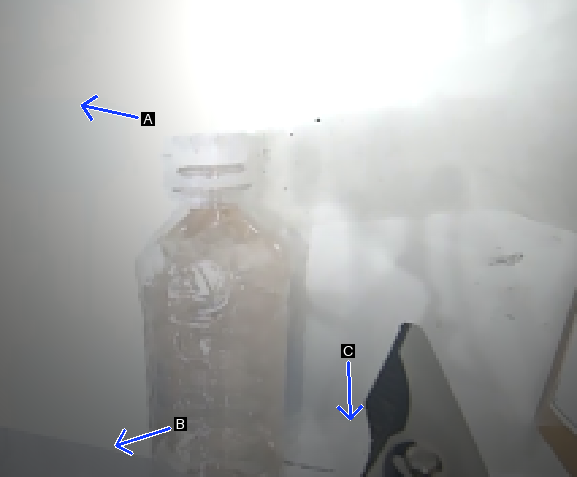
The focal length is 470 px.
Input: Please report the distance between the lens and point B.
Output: 10.3 in
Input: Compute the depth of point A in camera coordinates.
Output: 8.4 in
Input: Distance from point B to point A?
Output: 7.7 in
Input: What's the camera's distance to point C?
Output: 10.0 in
